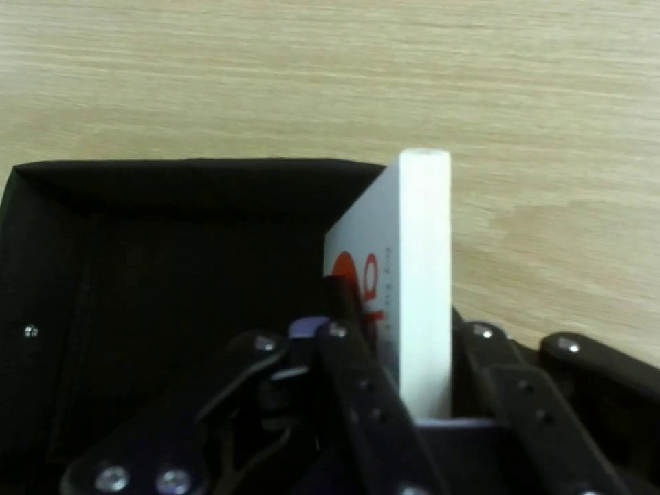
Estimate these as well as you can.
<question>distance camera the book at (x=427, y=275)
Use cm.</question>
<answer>12.9</answer>
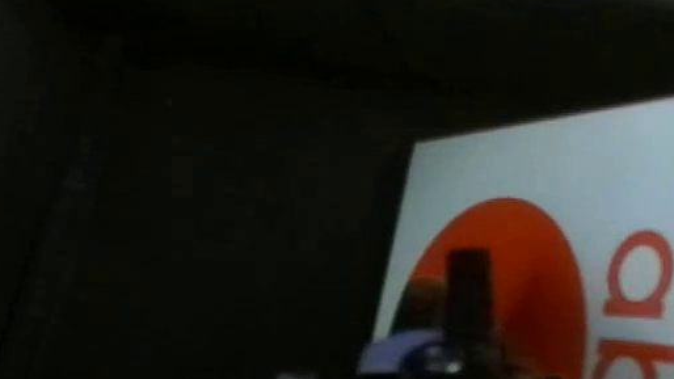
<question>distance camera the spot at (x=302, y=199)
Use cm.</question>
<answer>23.4</answer>
